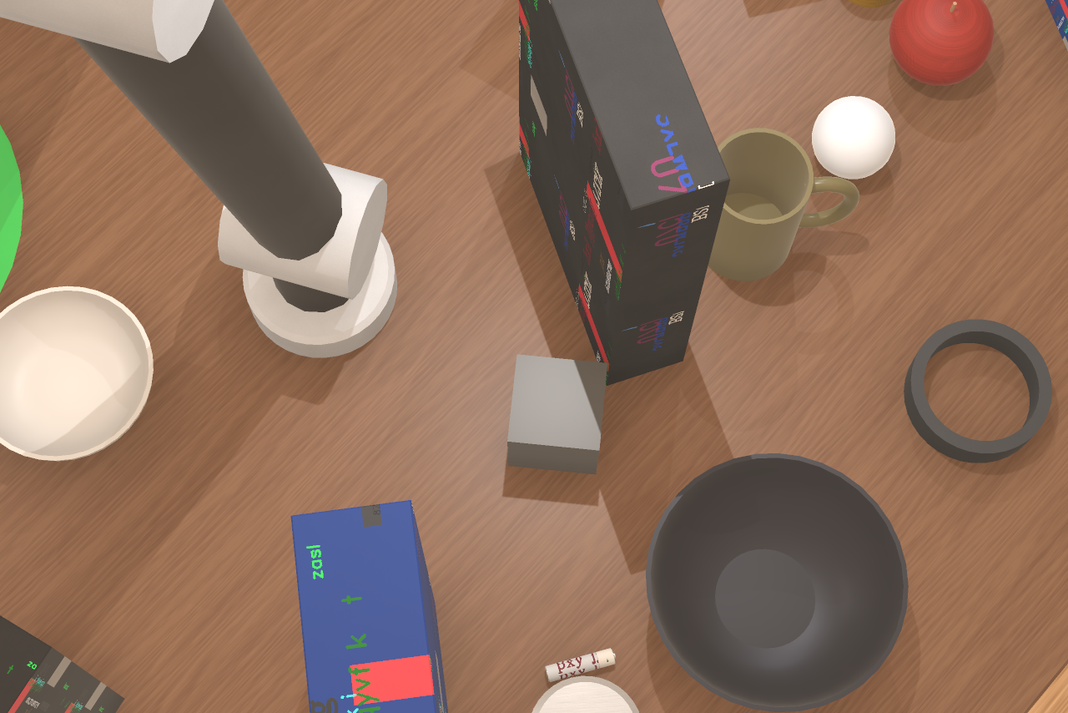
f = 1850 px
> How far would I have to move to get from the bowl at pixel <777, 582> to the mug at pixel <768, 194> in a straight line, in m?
0.27
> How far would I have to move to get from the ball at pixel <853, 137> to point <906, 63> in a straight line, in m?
0.08
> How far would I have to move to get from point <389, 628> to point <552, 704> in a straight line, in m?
0.17
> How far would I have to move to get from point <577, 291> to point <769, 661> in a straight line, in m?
0.27
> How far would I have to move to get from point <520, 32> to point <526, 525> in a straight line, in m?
0.32
